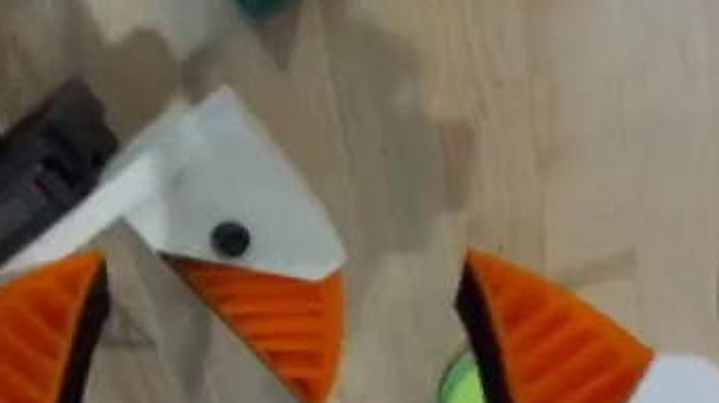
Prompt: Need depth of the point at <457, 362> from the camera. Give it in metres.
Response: 0.433

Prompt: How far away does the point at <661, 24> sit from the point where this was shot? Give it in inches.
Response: 15.2

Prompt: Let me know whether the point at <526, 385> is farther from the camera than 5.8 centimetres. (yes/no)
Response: yes

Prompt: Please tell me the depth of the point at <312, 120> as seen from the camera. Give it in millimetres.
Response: 377

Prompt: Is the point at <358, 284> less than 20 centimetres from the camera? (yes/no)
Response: no

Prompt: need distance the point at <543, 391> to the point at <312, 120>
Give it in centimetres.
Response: 26.0

